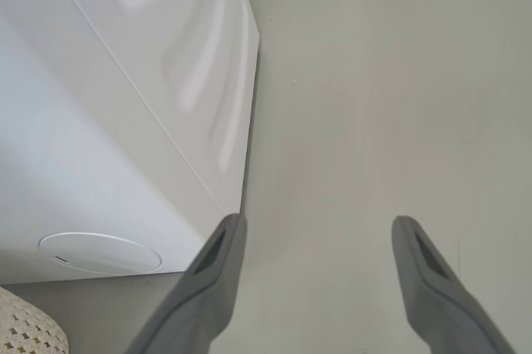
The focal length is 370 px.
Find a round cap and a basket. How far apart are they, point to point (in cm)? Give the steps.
Round cap: at (99, 253), depth ≈ 32.9 cm
Basket: at (23, 346), depth ≈ 30.9 cm
Gap in the image plane ≈ 9.6 cm
Depth gap = 32.9 - 30.9 = 2.0 cm
Distance = sqrt(gap in the image plane^2 + depth gap^2) = sqrt(9.6^2 + 2.0^2) = 9.8 cm
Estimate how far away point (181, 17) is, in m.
0.32
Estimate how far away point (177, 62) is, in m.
0.30
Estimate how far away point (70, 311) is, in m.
0.39
